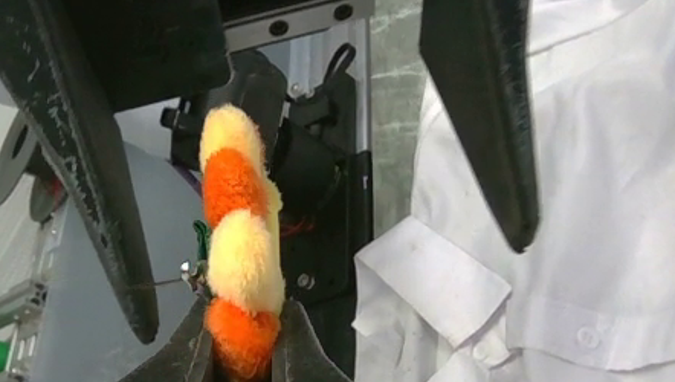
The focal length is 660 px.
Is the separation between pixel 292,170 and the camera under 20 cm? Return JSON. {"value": false}
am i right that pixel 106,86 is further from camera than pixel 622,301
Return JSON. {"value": false}
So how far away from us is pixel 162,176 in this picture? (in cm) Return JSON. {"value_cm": 71.2}
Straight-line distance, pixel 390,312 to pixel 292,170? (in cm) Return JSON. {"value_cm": 12.7}
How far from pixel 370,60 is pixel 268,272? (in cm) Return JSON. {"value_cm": 47.6}
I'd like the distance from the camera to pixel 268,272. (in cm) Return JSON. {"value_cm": 11.1}
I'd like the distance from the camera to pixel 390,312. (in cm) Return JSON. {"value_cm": 42.7}
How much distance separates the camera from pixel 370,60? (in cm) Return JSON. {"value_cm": 56.9}
